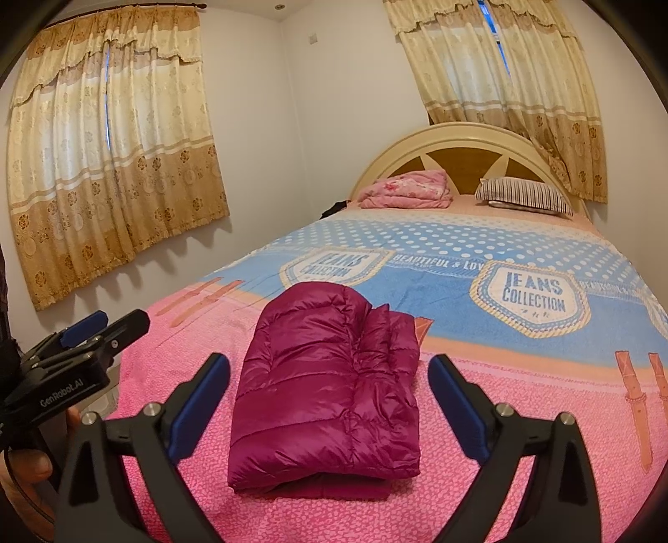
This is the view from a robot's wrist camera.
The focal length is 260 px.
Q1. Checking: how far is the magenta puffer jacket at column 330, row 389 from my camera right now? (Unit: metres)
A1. about 0.25 meters

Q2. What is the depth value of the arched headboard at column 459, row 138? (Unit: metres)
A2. about 1.35 meters

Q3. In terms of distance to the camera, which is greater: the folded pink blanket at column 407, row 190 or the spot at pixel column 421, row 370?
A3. the folded pink blanket at column 407, row 190

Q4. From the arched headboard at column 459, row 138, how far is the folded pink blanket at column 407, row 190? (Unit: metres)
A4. about 0.62 meters

